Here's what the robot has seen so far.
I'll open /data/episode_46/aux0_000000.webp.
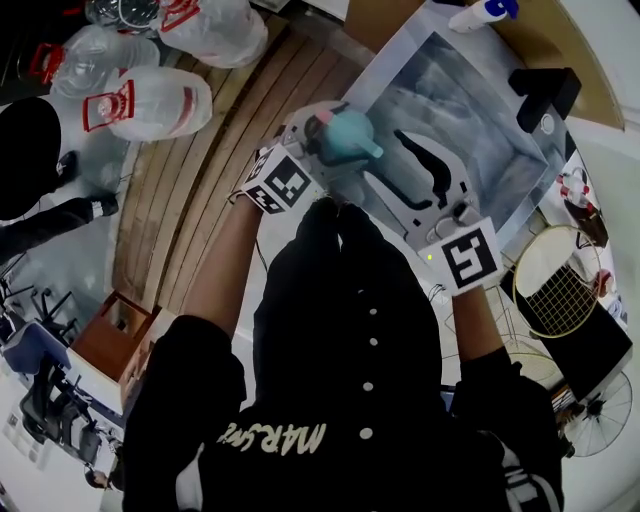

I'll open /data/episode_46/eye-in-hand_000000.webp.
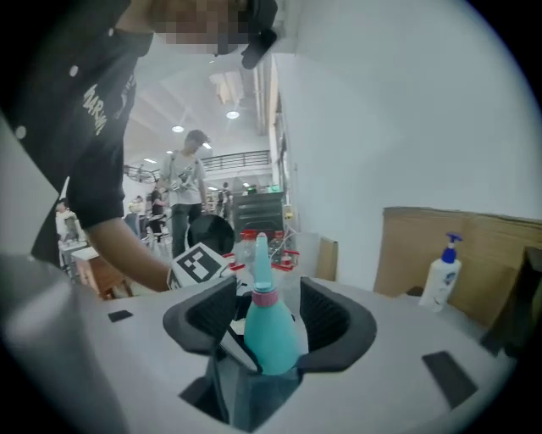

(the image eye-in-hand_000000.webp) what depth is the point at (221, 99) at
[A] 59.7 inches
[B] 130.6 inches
B
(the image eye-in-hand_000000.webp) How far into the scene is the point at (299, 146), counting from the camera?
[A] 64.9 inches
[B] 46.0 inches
B
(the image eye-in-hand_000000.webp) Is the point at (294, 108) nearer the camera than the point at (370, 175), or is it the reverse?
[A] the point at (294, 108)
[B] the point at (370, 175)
B
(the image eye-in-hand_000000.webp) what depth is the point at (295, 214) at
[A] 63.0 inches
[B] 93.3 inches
A
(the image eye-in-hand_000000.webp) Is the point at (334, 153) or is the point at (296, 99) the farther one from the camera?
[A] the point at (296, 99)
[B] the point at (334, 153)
A
